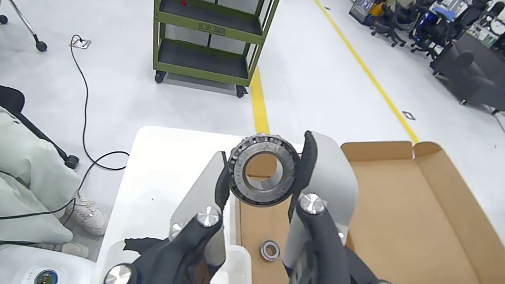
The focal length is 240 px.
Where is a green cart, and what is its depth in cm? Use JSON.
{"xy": [178, 57], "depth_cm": 157.4}
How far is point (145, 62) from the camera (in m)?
1.671
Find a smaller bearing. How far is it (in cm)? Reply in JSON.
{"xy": [269, 250], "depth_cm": 45.3}
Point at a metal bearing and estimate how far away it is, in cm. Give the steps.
Location: (269, 192)
Edge pixels: (254, 205), (269, 134)
Apparent size = sqrt((269 - 254)**2 + (205 - 134)**2) = 73 px
Actual size ~ 3.6 cm
Depth = focal length * actual size / apparent size = 240 * 3.6 / 73 = 11.8 cm
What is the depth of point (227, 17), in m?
1.474
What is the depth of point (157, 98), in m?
1.483
